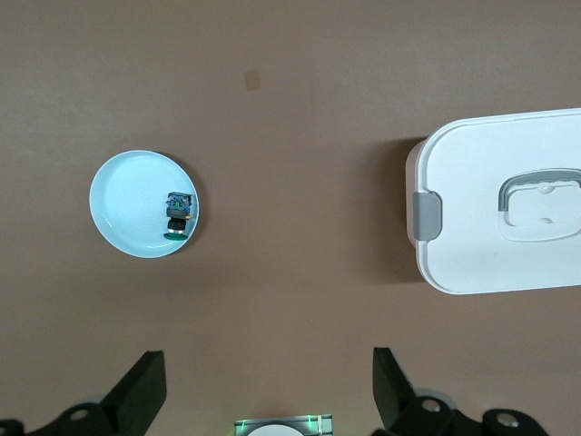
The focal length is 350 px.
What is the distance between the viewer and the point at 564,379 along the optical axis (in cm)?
69.0

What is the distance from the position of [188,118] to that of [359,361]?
0.547 m

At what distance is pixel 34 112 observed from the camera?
1.909 feet

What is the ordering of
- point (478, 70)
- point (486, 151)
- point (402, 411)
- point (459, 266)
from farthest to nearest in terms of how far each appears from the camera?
point (478, 70)
point (459, 266)
point (486, 151)
point (402, 411)

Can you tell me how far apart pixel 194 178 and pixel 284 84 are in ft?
0.717

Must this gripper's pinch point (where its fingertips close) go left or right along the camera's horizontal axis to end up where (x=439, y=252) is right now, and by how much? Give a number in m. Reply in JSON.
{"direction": "right", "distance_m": 0.209}

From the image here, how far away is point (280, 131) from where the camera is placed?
1.931 feet

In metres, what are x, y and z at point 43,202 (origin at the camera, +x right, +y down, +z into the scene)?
(-0.441, -0.035, 0.614)

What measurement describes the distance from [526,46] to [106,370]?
0.946 m

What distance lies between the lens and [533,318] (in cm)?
66.2

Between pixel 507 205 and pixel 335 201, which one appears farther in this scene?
pixel 335 201

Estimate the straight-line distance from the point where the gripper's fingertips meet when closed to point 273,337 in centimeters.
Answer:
53.1

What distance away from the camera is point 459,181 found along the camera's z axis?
0.455 m

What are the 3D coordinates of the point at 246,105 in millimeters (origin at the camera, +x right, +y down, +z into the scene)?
(-77, -191, 579)

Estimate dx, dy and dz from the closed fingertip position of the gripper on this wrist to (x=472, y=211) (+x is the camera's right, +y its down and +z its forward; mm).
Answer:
(248, -76, 300)

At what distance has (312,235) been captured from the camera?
62.8 centimetres

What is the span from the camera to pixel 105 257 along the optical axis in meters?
0.636

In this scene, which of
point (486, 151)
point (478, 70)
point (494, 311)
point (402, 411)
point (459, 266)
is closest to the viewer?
point (402, 411)

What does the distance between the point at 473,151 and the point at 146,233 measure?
532 mm

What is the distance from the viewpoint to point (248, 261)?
63.8 centimetres

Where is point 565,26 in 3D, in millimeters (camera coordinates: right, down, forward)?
(430, -308, 554)

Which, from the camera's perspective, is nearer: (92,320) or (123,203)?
(123,203)

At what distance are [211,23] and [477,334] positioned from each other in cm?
72.5

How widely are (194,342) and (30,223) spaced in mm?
365

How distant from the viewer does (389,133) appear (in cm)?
58.9

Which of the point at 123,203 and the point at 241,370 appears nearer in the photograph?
the point at 123,203

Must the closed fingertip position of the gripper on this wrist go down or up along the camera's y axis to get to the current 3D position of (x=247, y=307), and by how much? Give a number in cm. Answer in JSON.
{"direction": "down", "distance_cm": 9.7}
